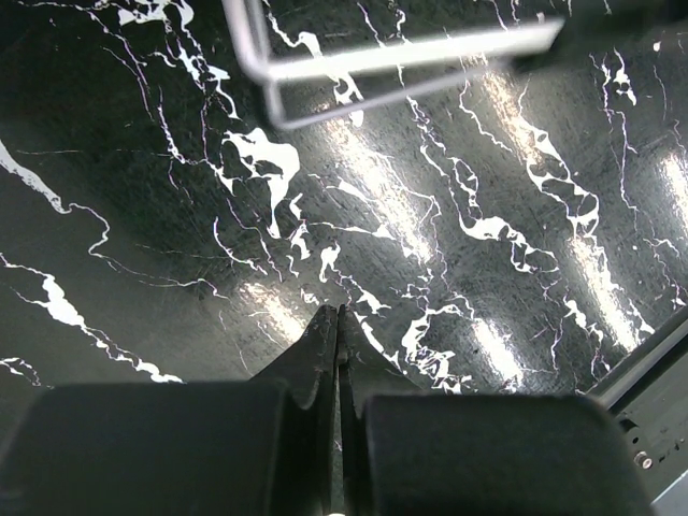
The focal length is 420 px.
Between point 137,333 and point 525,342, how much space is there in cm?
25.0

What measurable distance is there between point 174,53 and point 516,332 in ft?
0.871

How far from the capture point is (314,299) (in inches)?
9.52

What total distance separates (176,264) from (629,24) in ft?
0.987

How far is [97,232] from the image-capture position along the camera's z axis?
0.200 meters

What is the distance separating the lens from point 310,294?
0.240m

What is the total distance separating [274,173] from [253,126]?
1.00 inches

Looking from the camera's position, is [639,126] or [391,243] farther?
[639,126]

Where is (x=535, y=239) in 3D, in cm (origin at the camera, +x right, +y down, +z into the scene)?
(12.6, -1.5, 27.6)

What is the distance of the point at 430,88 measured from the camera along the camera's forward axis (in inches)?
9.00

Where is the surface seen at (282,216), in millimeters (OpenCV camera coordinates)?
(-34, -24, 224)

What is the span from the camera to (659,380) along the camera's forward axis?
35.1cm

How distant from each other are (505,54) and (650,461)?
38.1 centimetres

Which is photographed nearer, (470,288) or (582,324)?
(470,288)

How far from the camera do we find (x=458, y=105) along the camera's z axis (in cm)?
23.6

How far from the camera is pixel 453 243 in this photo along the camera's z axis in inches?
10.18

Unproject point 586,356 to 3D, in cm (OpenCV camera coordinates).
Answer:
(18.4, 7.2, 31.8)

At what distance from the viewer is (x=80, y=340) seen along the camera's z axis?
8.30 inches

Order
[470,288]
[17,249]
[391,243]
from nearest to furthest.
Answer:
[17,249] → [391,243] → [470,288]

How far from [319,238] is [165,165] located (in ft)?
0.283

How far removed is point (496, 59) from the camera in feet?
0.770

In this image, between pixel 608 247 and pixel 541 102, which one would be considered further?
pixel 608 247

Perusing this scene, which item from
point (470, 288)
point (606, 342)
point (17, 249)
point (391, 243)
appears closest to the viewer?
point (17, 249)
